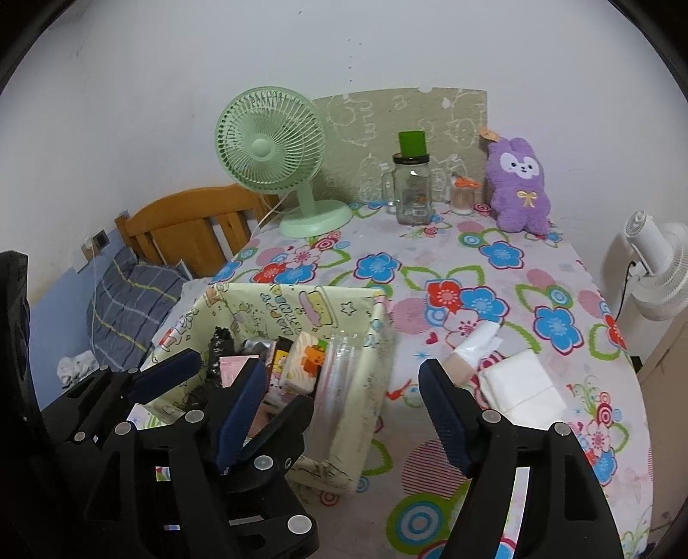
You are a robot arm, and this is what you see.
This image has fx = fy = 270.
How far back from the lens is the point at (192, 96) (m)?
Answer:
0.531
Estimate the distance between the camera and the point at (303, 484). Measure in m.
Answer:
0.188
Let me know the depth of the point at (524, 473). Measure in m.
Answer:
0.152
Distance, the point at (303, 484) to the point at (172, 262) (m)?
Answer:
1.124
Figure out the depth difference between the point at (158, 321) and the closer point at (440, 198)
Measure in m.
Answer:
0.154
what is distance between the point at (440, 198) and the point at (158, 321)
Measure in m.
Answer:
0.945
please estimate depth for the point at (172, 262)
Measure in m.
Answer:
0.996
What distance separates the point at (192, 96) from the point at (358, 403) (m)?
Answer:
0.889
